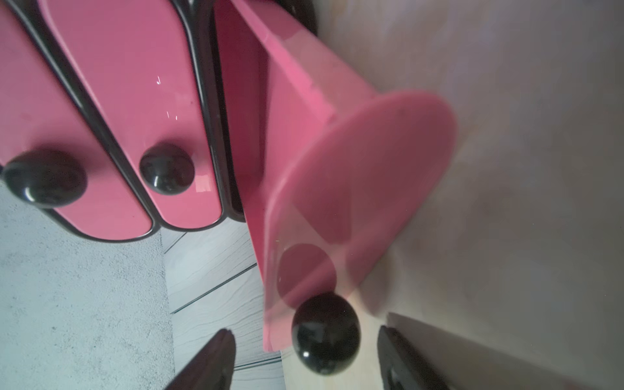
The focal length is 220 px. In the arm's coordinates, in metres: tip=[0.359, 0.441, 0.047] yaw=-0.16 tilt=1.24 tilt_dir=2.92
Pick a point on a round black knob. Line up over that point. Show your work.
Round black knob: pixel (326, 334)
Where the gripper would land: (372, 311)
Offset right in the picture: about 0.012 m, ignoring height (the point only appears left of the landing spot because of the viewpoint)
Offset up in the picture: about 0.012 m, ignoring height (the point only appears below the landing spot because of the viewpoint)
Picture right, in the arm's axes = (cos(yaw), sin(yaw)) = (cos(-0.16), sin(-0.16)) = (0.987, -0.159)
Picture up, in the arm's axes = (-sin(yaw), cos(yaw)) = (0.159, 0.987)
Move = offset right * picture right + offset up * picture up = 0.012 * (0.987, -0.159) + 0.012 * (0.159, 0.987) = (0.014, 0.010) m
Target = tip + move = (0.359, 0.441) + (0.014, 0.010) = (0.373, 0.451) m
Distance to move = sqrt(0.014^2 + 0.010^2) = 0.017 m
Already lined up (within 0.02 m)? 0.017 < 0.02, so yes
